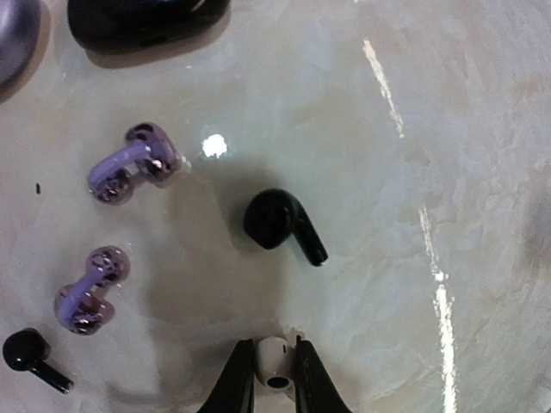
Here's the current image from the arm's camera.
(1) What's the camera depth reading for the white earbud seen at x=274, y=361 in mm?
Solution: Somewhere near 85 millimetres.
(2) Where along the depth axis is the black case seen at x=142, y=19, counting from the camera in mm?
Solution: About 67 millimetres.
(3) In the actual world, point x=406, y=116 is how far from the black earbud seen at x=282, y=222 in mm?
Solution: About 65 millimetres, straight-line.
